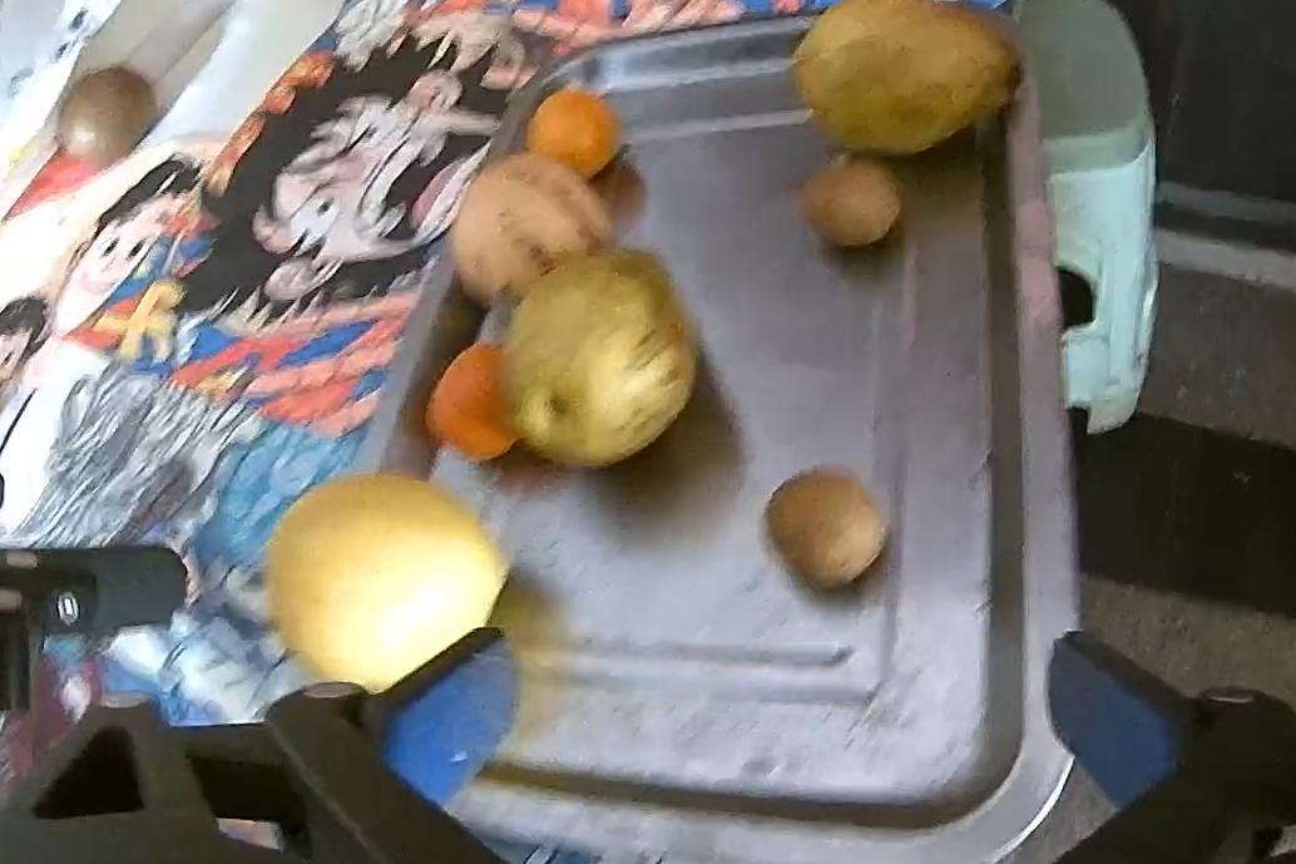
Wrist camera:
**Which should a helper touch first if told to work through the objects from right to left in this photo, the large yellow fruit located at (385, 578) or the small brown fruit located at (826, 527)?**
the small brown fruit

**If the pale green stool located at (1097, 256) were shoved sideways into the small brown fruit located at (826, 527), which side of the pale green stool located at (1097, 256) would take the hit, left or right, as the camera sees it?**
left

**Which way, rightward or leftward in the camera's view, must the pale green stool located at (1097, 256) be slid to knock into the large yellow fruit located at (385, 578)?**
leftward

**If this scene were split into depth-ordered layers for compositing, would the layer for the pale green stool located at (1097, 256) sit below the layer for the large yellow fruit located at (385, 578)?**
yes

